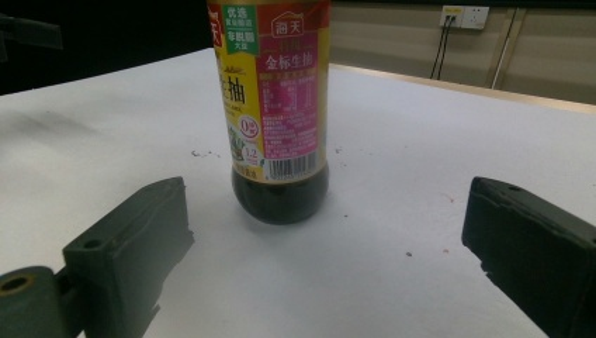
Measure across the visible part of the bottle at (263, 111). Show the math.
Real size ≈ 5.5 cm
Opposite edges: (225, 111), (326, 111)
Size in pixels = 326 − 225 = 101 px
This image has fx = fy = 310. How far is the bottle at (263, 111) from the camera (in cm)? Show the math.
Distance = focal length × real size / size in pixels = 310 × 5.5 / 101 = 16.9 cm
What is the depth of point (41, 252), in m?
0.18
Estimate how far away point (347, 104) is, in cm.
37.2
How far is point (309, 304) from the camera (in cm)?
15.0
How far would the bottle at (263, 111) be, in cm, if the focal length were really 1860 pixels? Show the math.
Distance = focal length × real size / size in pixels = 1860 × 5.5 / 101 = 101.3 cm
